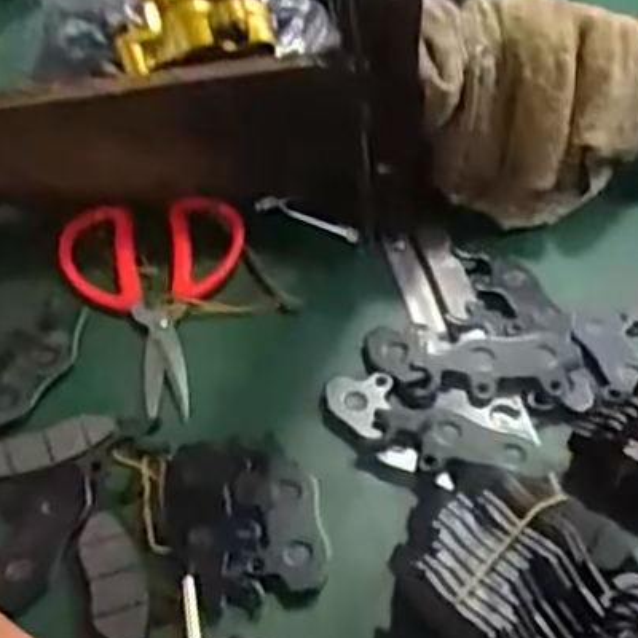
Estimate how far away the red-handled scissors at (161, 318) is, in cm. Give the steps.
Edge pixels: (185, 197), (185, 422)
Physical size across the view ≈ 13.0 cm
Size in pixels = 422 − 197 = 225 px
Focal length ≈ 1050 px
Distance = focal length × physical size / size in pixels = 1050 × 13.0 / 225 = 60.7 cm
